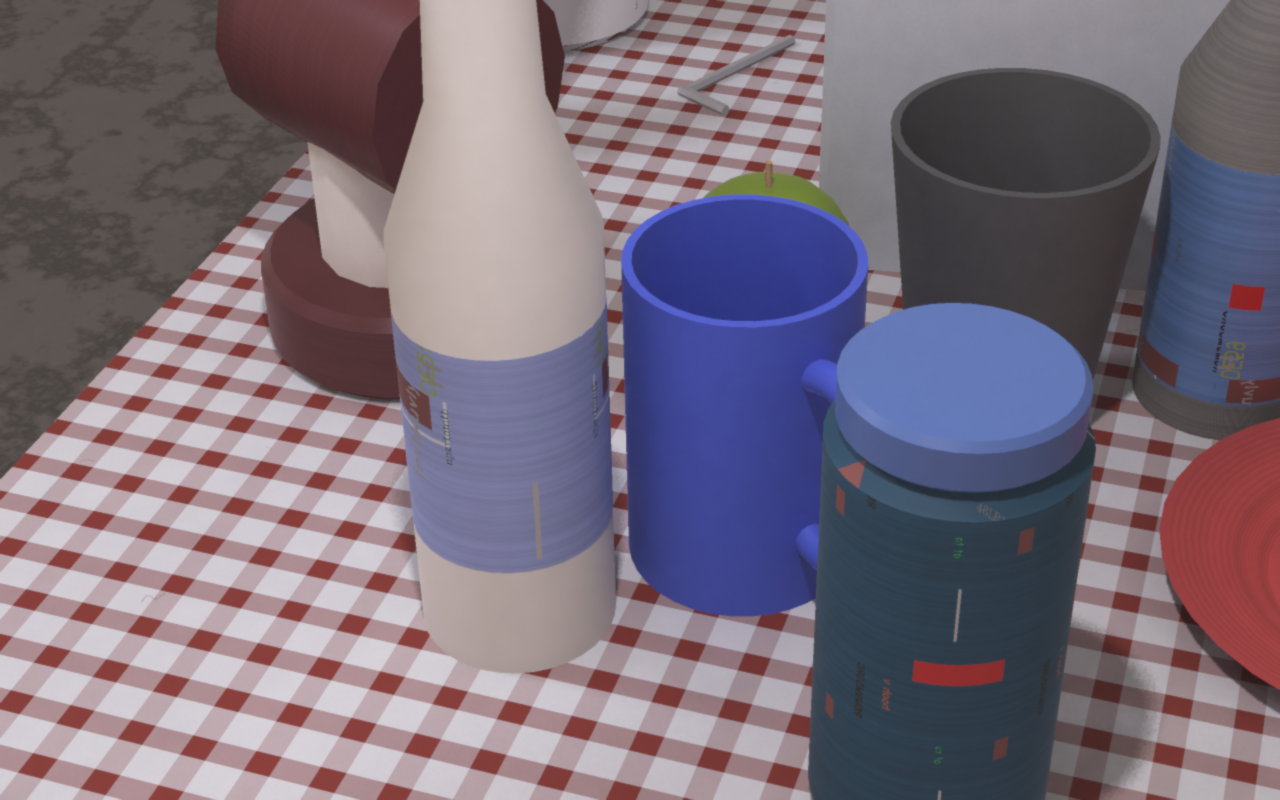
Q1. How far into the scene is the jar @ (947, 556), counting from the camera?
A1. 19 in

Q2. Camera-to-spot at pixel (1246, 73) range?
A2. 25 in

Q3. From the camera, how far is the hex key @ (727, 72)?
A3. 36 in

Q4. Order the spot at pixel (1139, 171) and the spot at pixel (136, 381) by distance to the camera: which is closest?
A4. the spot at pixel (1139, 171)

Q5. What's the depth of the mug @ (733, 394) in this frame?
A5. 23 in

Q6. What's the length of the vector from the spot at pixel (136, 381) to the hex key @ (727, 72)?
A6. 12 in

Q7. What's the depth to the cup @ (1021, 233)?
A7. 25 in

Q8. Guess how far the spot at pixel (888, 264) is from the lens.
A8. 31 in

